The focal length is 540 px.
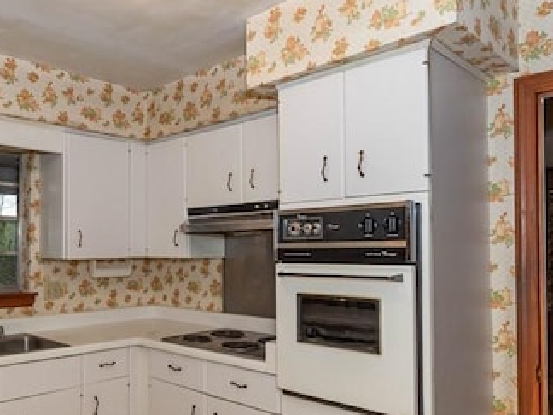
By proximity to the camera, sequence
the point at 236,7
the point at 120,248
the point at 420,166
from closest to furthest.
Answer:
the point at 420,166, the point at 236,7, the point at 120,248

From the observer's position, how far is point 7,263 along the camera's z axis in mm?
3216

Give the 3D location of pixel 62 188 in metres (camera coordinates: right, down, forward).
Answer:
(-1.32, -0.12, 3.16)

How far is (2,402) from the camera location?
2.43 meters

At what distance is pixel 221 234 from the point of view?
3.49 metres

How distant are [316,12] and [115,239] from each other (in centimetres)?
188

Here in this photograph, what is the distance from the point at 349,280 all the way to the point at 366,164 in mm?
469

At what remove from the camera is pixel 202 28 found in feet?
9.01

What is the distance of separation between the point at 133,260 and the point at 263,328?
1.15 meters

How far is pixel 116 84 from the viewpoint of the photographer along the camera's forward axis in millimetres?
3573

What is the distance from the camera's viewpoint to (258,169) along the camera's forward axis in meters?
2.98

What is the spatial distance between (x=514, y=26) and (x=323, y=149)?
37.5 inches

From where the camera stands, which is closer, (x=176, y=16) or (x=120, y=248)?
(x=176, y=16)

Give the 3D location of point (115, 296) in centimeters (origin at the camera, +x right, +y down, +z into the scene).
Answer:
(-117, 64, 374)

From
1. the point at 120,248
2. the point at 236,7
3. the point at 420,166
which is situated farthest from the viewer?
the point at 120,248

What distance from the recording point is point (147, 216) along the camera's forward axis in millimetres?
3573

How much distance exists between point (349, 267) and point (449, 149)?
1.96 feet

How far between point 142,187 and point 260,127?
41.6 inches

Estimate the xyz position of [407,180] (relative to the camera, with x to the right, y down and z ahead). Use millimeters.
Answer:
(472, -96, 2160)

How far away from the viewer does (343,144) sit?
7.66ft

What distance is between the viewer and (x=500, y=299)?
8.35 feet

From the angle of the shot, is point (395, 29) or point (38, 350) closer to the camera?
point (395, 29)

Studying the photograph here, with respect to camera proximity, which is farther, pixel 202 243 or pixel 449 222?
pixel 202 243
